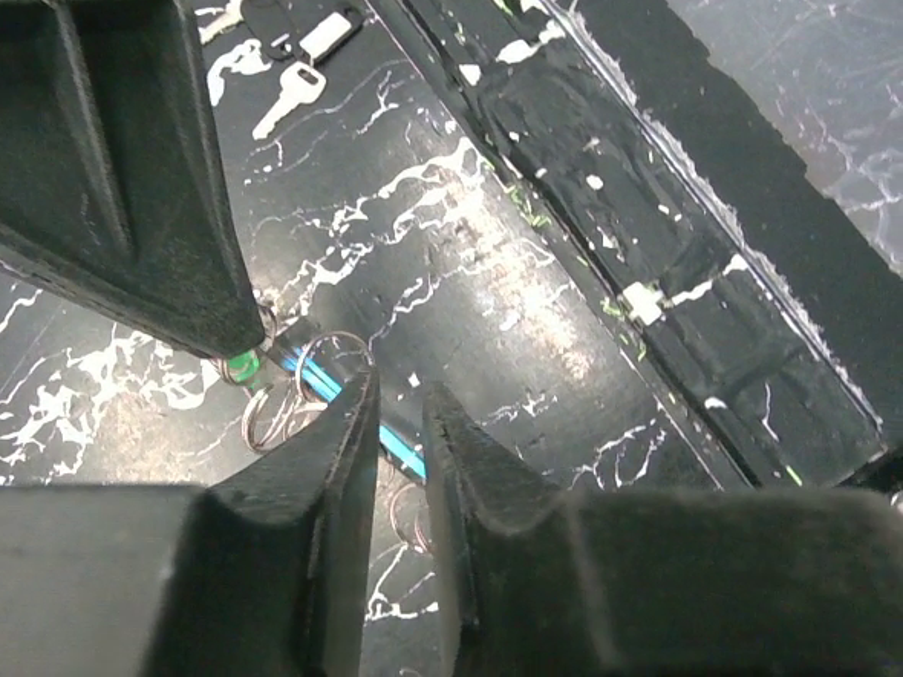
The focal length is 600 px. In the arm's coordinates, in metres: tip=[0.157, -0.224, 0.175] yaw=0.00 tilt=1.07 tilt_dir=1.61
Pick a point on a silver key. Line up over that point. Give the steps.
Silver key: at (302, 83)
Spot straight below the gripper: (424, 412)
Offset right in the image: about -0.070 m
Offset up in the image: about 0.188 m
Image right, in the arm's axes = (cos(yaw), sin(yaw)) = (cos(0.00), sin(0.00)) = (1.000, 0.000)
Image up, in the arm's axes = (-sin(yaw), cos(yaw)) = (0.000, 1.000)
Move = offset right * image right + offset up * image up = -0.070 * (1.000, 0.000) + 0.188 * (0.000, 1.000) = (-0.070, 0.188) m
Target = tip + move = (0.157, -0.224) + (-0.070, 0.188) = (0.087, -0.036) m
Distance to move = sqrt((-0.070)^2 + 0.188^2) = 0.201 m
Already lined up (within 0.02 m)? 0.201 >= 0.02, so no
